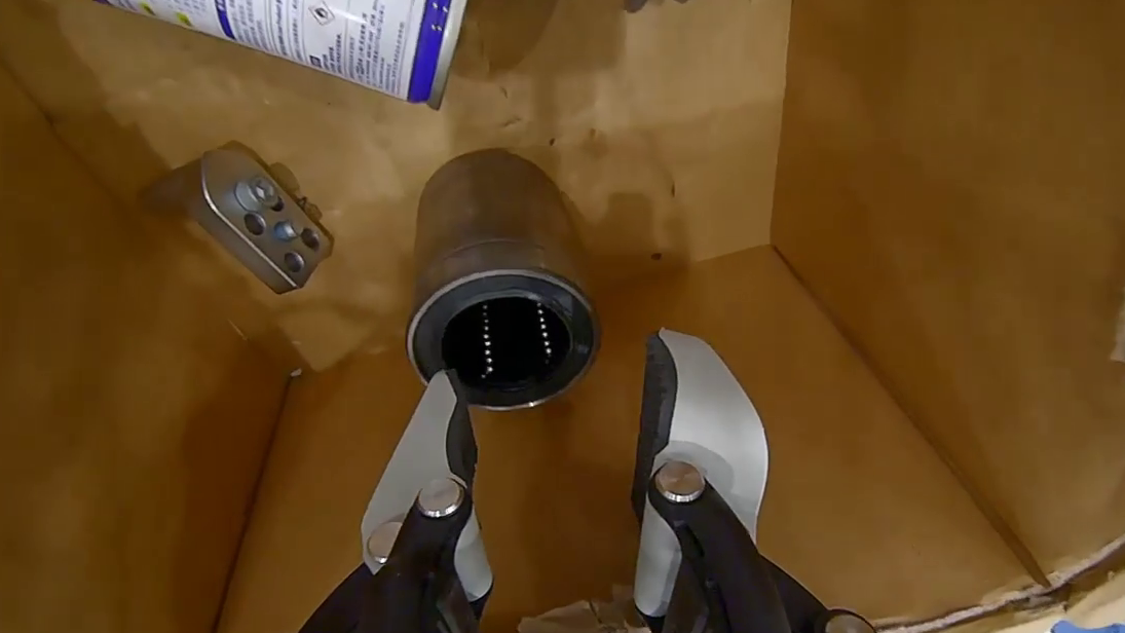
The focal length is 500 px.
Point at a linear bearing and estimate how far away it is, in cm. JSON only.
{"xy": [498, 274], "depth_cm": 12.7}
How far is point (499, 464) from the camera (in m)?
0.169
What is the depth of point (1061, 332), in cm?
9.1
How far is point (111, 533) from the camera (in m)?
0.131
